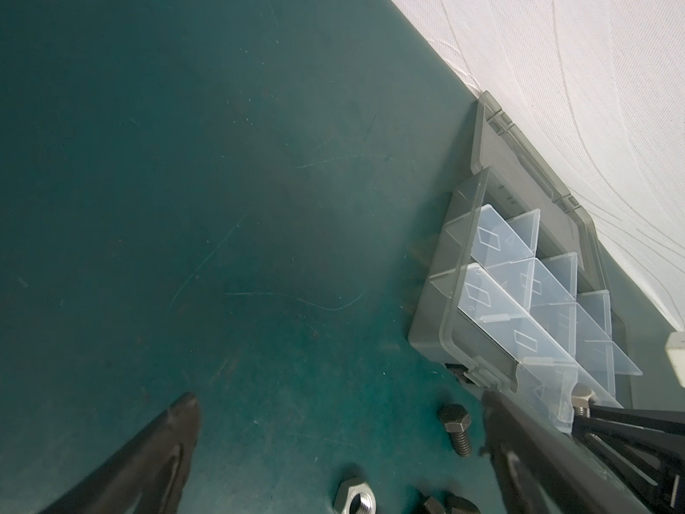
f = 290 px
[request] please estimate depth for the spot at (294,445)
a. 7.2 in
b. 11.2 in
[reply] a
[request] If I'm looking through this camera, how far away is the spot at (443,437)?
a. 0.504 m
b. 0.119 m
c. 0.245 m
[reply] c
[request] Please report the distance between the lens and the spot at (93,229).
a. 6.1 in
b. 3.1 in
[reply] a
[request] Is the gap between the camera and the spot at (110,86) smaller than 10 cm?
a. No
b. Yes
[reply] a
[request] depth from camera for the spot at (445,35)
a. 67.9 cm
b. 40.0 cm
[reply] b
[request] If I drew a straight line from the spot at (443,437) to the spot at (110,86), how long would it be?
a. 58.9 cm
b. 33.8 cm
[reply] b
